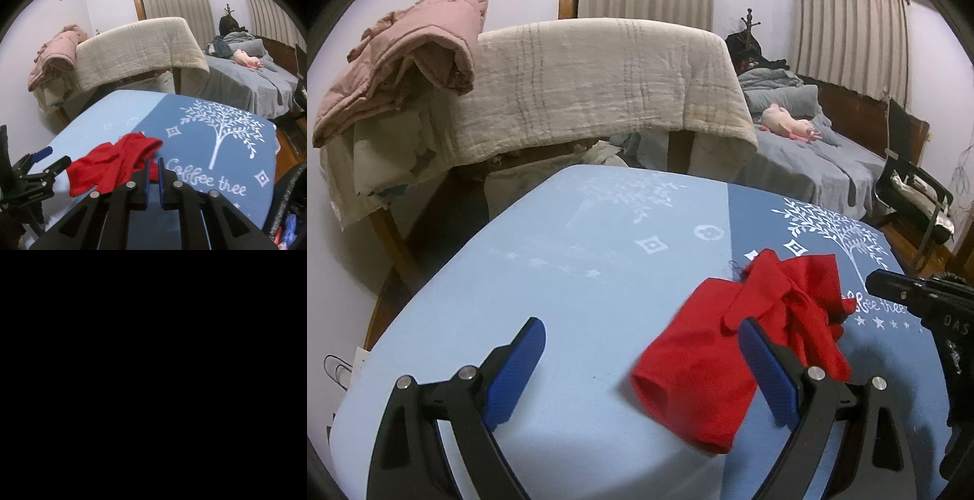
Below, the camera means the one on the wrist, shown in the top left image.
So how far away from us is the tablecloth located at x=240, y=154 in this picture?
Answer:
about 15.8 centimetres
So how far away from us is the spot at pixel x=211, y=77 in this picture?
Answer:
about 87.5 centimetres
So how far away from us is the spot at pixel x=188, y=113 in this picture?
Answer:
about 26.1 centimetres
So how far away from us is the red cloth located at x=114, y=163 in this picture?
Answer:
about 16.3 centimetres
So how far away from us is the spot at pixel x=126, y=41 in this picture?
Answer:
about 41.1 centimetres
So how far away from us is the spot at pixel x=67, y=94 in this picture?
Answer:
about 52.3 centimetres
